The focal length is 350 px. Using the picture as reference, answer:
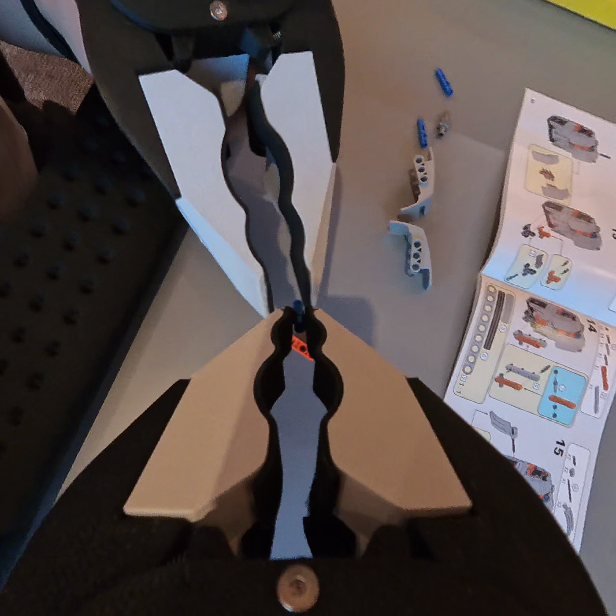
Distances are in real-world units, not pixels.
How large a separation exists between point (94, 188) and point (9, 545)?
223 millimetres

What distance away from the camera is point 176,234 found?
0.839 ft

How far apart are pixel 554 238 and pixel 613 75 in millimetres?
193

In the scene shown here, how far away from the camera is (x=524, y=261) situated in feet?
0.904

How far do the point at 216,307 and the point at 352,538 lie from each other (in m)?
0.184

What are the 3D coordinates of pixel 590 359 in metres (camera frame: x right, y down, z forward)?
(0.215, 0.041, 0.269)

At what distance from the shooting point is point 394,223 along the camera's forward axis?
0.881ft

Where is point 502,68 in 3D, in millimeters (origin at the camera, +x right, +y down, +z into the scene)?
(171, -207, 335)

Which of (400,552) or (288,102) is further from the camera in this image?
(288,102)

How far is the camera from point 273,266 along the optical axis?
267 mm

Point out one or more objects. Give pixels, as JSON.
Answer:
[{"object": "blue pin", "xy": [297, 308]}]

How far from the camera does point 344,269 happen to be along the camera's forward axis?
0.273 metres

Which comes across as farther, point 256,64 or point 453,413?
point 256,64

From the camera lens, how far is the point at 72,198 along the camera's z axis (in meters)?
0.239

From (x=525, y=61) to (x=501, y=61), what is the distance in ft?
0.079

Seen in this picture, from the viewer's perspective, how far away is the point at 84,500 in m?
0.062

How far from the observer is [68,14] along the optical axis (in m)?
0.185

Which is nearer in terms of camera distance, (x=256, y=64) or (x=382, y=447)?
(x=382, y=447)
